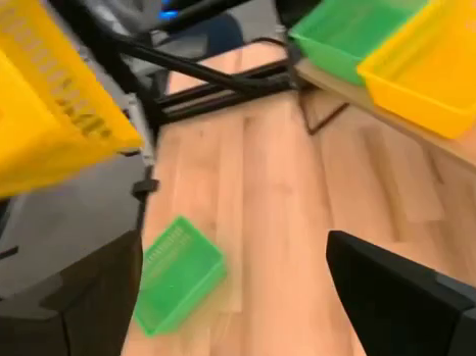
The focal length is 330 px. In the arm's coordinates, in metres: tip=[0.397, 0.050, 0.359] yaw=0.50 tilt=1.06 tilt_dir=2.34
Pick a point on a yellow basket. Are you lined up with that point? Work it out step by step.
Yellow basket: at (459, 54)
Spot straight below the gripper: below the picture
Gap right in the picture ≈ 0.206 m
Gap up in the picture ≈ 0.299 m
Picture right, in the arm's axes = (cos(yaw), sin(yaw)) = (cos(0.50), sin(0.50)) = (0.878, 0.479)
Picture up, in the arm's axes = (-sin(yaw), cos(yaw)) = (-0.479, 0.878)
Move = gap right × picture right + gap up × picture up = 0.206 × (0.878, 0.479) + 0.299 × (-0.479, 0.878) = (0.038, 0.361) m
Goal = tip + move = (0.397, 0.050) + (0.038, 0.361) = (0.435, 0.411) m
Length of the move = √(0.038² + 0.361²) = 0.363 m
Lined up (within 0.02 m)? 0.363 ≥ 0.02, so no
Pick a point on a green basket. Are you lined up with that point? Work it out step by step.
Green basket: at (184, 268)
Spot straight below the gripper: below the picture
Gap right in the picture ≈ -0.217 m
Gap up in the picture ≈ 0.163 m
Picture right, in the arm's axes = (cos(yaw), sin(yaw)) = (cos(0.50), sin(0.50)) = (0.878, 0.479)
Picture up, in the arm's axes = (-sin(yaw), cos(yaw)) = (-0.479, 0.878)
Move = gap right × picture right + gap up × picture up = -0.217 × (0.878, 0.479) + 0.163 × (-0.479, 0.878) = (-0.269, 0.039) m
Goal = tip + move = (0.397, 0.050) + (-0.269, 0.039) = (0.128, 0.089) m
Length of the move = √((-0.269)² + 0.039²) = 0.272 m
Lined up (within 0.02 m)? 0.272 ≥ 0.02, so no
